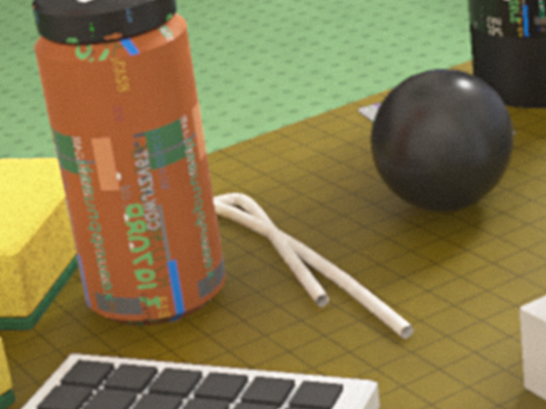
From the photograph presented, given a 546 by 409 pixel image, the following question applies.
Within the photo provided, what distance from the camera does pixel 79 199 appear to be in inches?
24.54

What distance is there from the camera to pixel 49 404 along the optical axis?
0.563 metres

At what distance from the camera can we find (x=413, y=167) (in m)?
0.677

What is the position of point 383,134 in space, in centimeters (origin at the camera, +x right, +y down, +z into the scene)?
(5.0, -3.2, 68.6)

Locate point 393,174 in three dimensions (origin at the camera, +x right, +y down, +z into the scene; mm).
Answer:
(55, -14, 687)

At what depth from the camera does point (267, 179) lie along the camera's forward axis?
2.532 feet

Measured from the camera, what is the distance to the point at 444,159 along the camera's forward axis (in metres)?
0.671

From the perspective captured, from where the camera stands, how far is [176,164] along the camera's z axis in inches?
24.26

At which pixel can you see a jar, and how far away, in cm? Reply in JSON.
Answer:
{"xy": [129, 144], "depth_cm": 60.4}

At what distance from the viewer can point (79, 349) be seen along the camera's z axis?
2.078 ft

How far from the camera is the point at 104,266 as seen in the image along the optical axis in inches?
24.87
